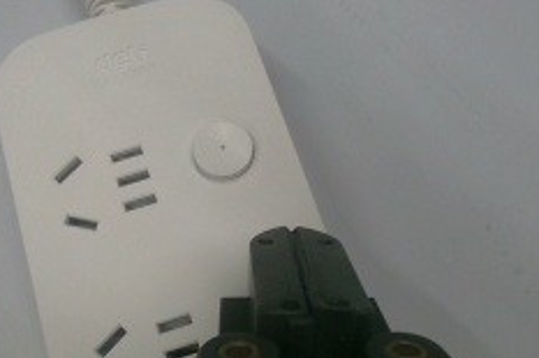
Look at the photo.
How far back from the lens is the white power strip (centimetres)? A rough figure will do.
12 cm
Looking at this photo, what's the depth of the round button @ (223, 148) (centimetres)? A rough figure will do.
12 cm
